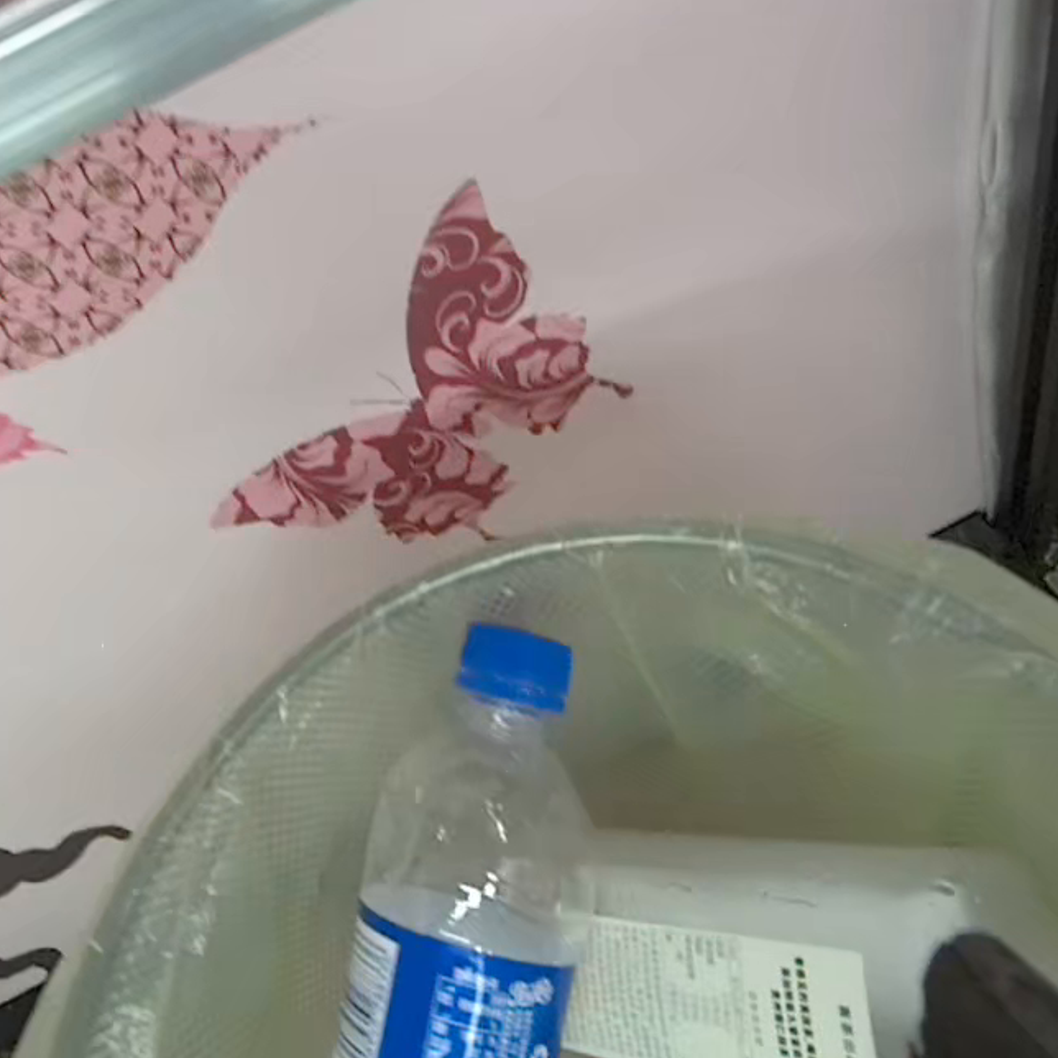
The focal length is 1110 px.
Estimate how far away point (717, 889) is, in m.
0.28
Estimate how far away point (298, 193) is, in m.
0.38
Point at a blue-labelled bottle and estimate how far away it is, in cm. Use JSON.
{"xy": [478, 897], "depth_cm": 28.4}
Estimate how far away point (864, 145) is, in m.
0.44
